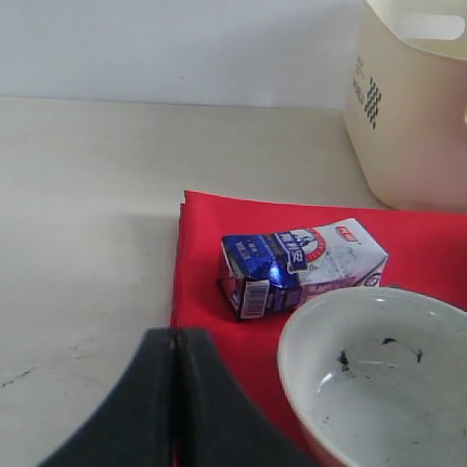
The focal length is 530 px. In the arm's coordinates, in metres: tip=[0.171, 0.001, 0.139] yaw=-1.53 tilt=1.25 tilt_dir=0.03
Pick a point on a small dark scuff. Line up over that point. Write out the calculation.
Small dark scuff: pixel (15, 379)
Going straight down, the gripper lands: below the image
Gap right in the image ≈ -0.094 m
Gap up in the image ≈ 0.120 m
Image right, in the arm's axes = (cos(yaw), sin(yaw)) = (cos(-1.53), sin(-1.53)) = (0.041, -0.999)
Image up, in the arm's axes = (-sin(yaw), cos(yaw)) = (0.999, 0.041)
Move = gap right * image right + gap up * image up = -0.094 * (0.041, -0.999) + 0.120 * (0.999, 0.041) = (0.116, 0.099) m
New position = tip + move = (0.171, 0.001) + (0.116, 0.099) = (0.287, 0.100) m
Distance to move = sqrt(0.116^2 + 0.099^2) = 0.153 m
Lined up before the move (within 0.02 m)? 0.153 >= 0.02, so no
